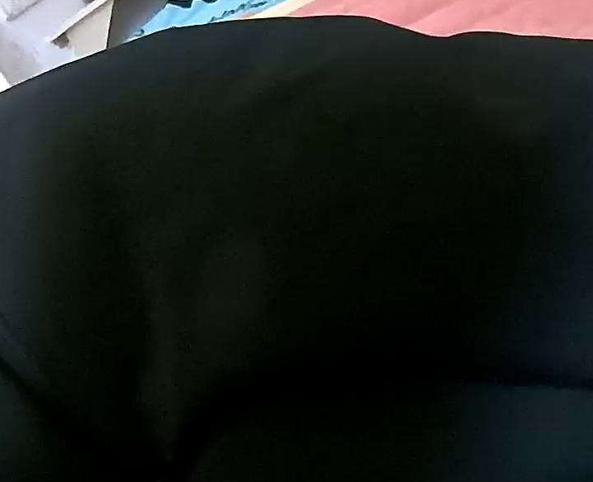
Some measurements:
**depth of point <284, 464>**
9.0 cm

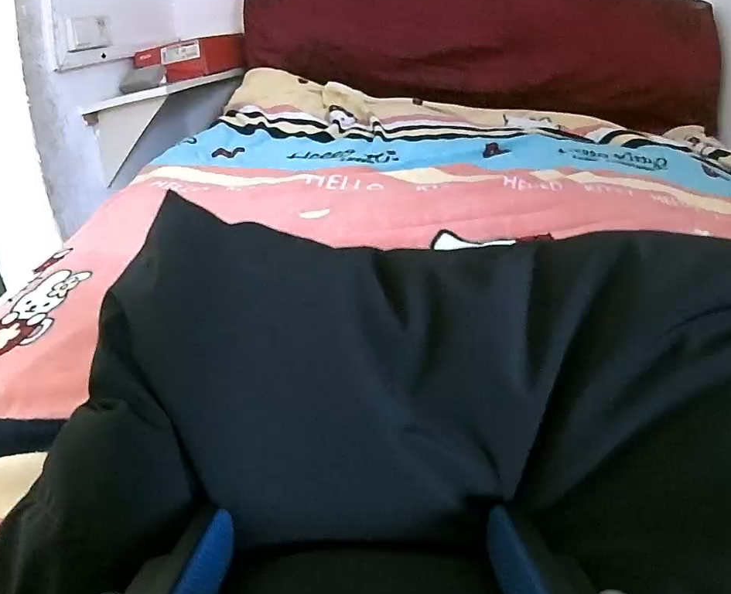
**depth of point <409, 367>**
12.5 cm

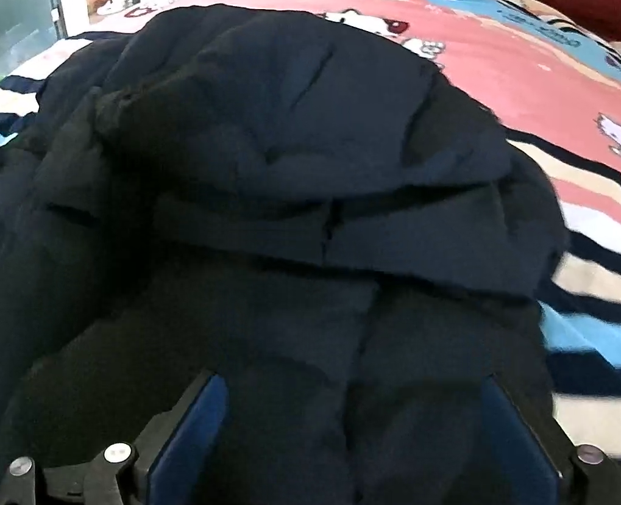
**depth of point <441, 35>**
61.2 cm

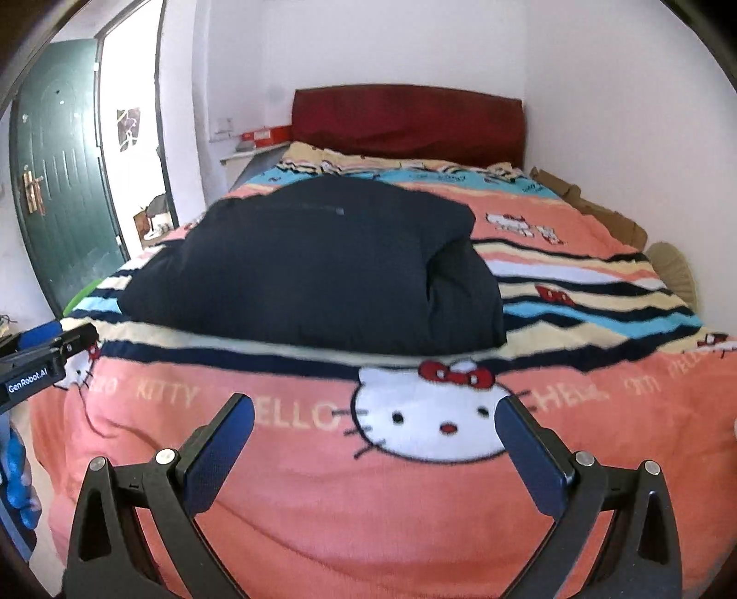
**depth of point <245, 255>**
28.5 cm

